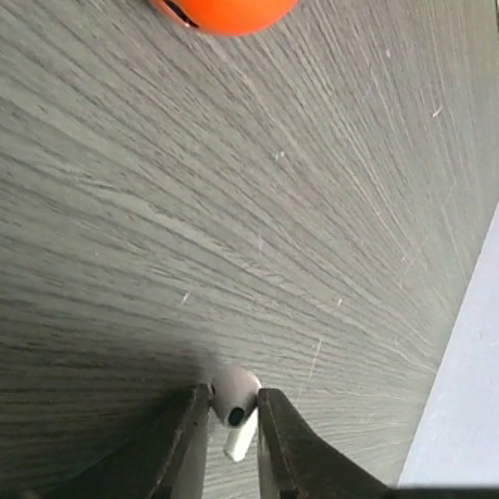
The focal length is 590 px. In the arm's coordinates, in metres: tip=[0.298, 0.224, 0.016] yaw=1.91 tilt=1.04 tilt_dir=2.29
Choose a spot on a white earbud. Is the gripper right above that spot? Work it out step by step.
White earbud: pixel (233, 395)
Going straight down, the gripper lands at: (228, 399)
Gap right in the picture ≈ 0.002 m
Gap up in the picture ≈ 0.002 m
Picture right, in the arm's axes = (cos(yaw), sin(yaw)) = (cos(1.91), sin(1.91)) = (-0.333, 0.943)
Picture up, in the arm's axes = (-sin(yaw), cos(yaw)) = (-0.943, -0.333)
Move = gap right × picture right + gap up × picture up = 0.002 × (-0.333, 0.943) + 0.002 × (-0.943, -0.333) = (-0.003, 0.001) m
New position = tip + move = (0.298, 0.224) + (-0.003, 0.001) = (0.295, 0.225) m
Distance to move = √((-0.003)² + 0.001²) = 0.003 m
Lined up (within 0.02 m)? 0.003 < 0.02, so yes
